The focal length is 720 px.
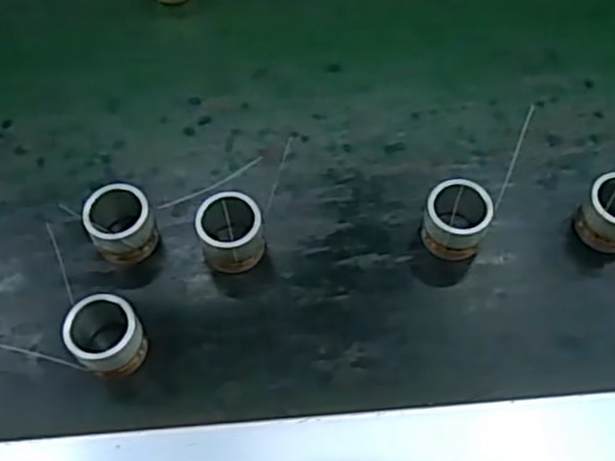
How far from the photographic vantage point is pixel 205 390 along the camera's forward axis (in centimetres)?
26.7

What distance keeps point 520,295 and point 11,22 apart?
278mm

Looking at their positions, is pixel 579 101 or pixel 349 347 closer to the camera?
pixel 349 347

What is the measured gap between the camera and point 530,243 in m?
0.294

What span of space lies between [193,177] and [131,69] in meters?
0.071

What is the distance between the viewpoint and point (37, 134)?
1.068ft

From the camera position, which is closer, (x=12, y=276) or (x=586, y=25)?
(x=12, y=276)

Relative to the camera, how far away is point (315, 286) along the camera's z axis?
11.24 inches

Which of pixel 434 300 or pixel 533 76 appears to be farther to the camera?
pixel 533 76

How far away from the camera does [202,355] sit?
27.4 centimetres

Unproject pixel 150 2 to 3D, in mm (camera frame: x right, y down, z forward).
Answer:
(-81, -117, 368)

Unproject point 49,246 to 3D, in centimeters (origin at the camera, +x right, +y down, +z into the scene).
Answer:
(-10.7, 0.7, 29.9)

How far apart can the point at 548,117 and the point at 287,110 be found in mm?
118

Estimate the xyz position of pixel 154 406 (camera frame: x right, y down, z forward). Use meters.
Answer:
(-0.056, 0.065, 0.264)

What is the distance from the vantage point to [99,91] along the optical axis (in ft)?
1.108

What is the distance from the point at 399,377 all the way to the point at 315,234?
0.227 ft

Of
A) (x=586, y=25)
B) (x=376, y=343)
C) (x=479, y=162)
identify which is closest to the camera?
(x=376, y=343)

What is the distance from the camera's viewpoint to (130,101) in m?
0.334

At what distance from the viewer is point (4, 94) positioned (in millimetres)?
337

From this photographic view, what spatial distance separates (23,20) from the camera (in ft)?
1.183

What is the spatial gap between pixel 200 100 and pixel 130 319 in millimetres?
122

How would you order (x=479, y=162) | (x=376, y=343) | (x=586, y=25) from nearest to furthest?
(x=376, y=343) → (x=479, y=162) → (x=586, y=25)

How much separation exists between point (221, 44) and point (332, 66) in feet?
0.187
